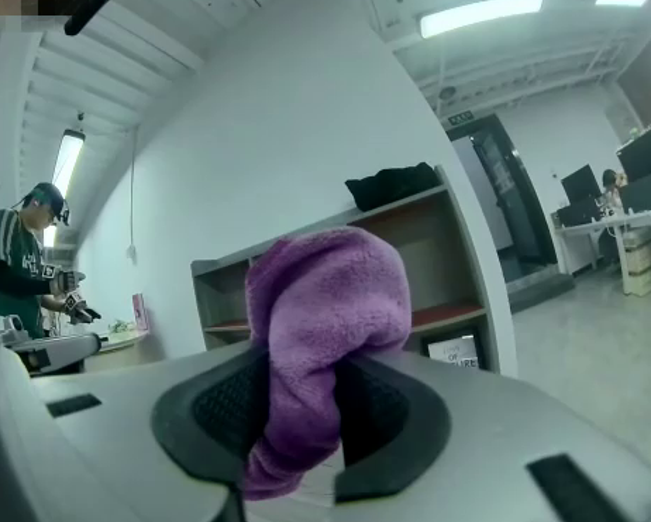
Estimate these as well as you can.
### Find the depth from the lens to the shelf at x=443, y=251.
Roughly 54.5 centimeters.

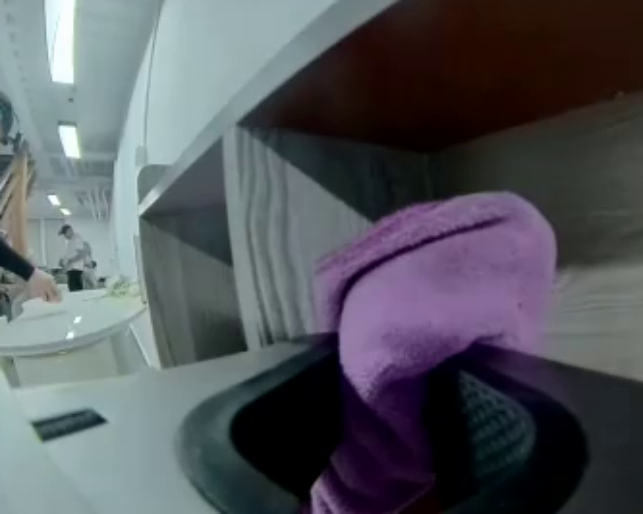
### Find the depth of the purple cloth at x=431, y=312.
Roughly 8.5 centimeters.

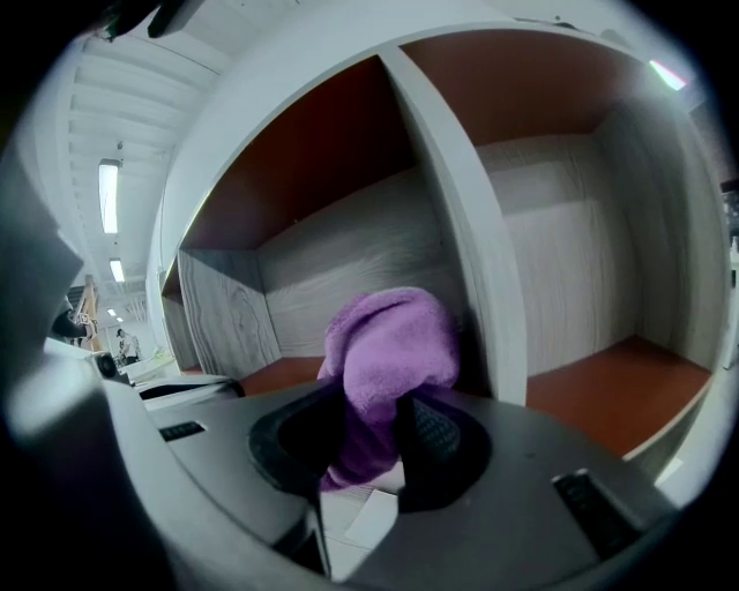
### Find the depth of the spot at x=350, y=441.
Roughly 8.2 centimeters.

